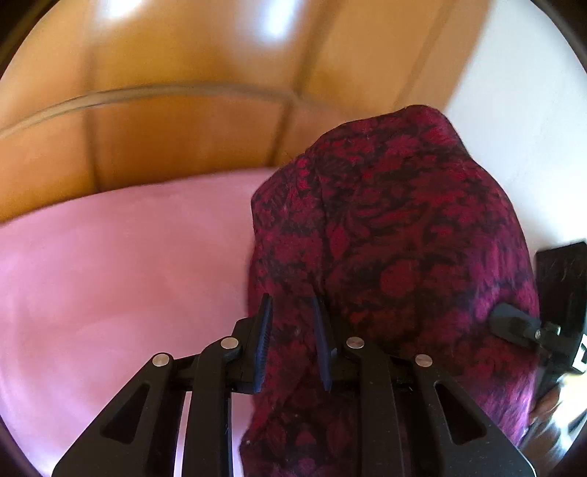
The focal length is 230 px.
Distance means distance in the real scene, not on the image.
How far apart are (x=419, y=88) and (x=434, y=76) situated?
0.102 metres

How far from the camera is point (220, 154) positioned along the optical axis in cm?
39.1

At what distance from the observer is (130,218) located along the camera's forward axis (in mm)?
225

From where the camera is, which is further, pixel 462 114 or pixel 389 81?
pixel 462 114

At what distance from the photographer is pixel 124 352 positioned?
0.411 feet

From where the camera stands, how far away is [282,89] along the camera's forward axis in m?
0.351

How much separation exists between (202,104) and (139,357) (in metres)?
0.361

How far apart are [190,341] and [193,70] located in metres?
0.362

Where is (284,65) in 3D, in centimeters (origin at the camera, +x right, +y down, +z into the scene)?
(-1.8, -31.8, 31.4)

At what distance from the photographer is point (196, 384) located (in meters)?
0.054

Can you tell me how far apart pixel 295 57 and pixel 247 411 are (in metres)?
0.497

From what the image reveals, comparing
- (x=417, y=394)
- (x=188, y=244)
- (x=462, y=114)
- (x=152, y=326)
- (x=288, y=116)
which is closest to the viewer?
(x=417, y=394)

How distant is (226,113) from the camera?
1.097 ft

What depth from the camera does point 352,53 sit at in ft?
1.119

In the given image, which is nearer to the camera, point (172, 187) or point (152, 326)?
point (152, 326)

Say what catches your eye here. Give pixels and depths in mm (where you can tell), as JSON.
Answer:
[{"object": "small garment", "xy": [396, 264]}, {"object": "pink bedsheet", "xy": [121, 278], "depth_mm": 169}]

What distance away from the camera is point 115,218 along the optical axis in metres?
0.215

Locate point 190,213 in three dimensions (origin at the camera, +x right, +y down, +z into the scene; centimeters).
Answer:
(-13.3, -3.8, 26.5)
